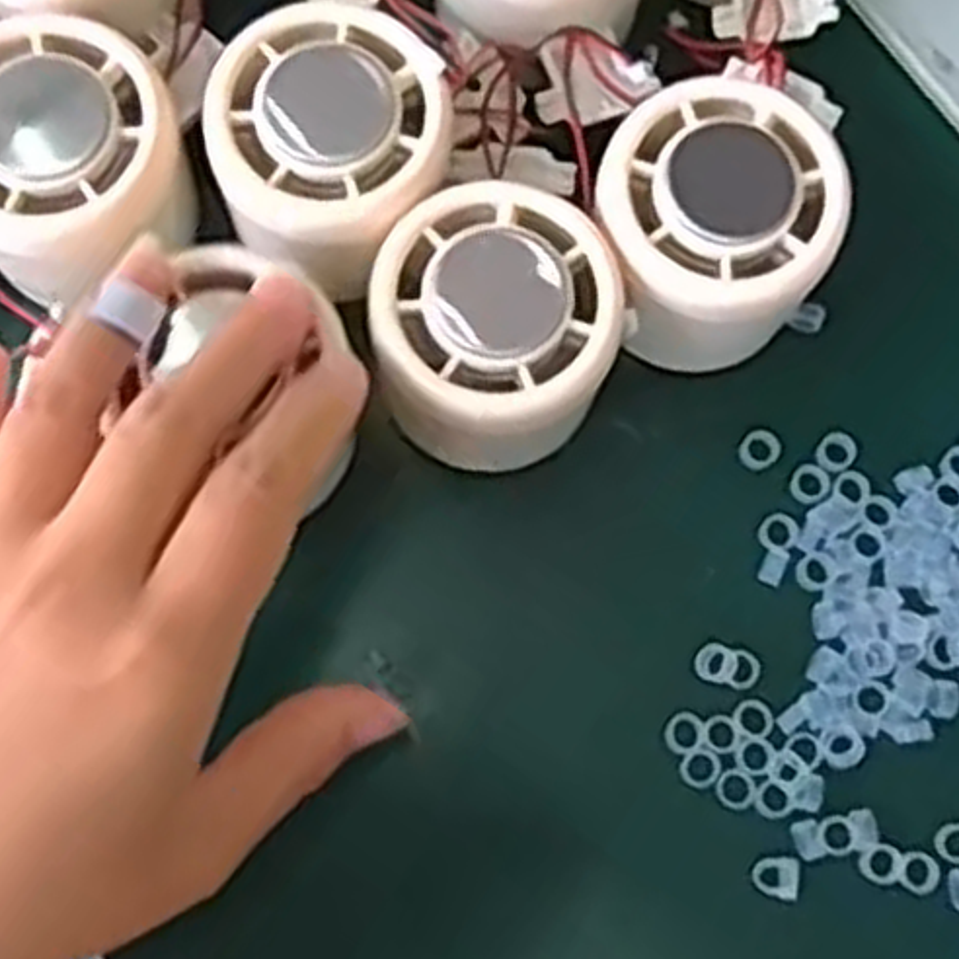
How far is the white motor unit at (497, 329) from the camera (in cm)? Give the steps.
Edges: (495, 181), (495, 475)
Physical size: about 6.9 cm
Size in pixels = 475 - 181 = 294 px
Focal length: about 1430 px
Depth = focal length * physical size / size in pixels = 1430 * 6.9 / 294 = 33.6 cm
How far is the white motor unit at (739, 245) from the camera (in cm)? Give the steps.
Edges: (722, 78), (722, 372)
Physical size: about 7.1 cm
Size in pixels = 372 - 78 = 294 px
Depth = focal length * physical size / size in pixels = 1430 * 7.1 / 294 = 34.5 cm
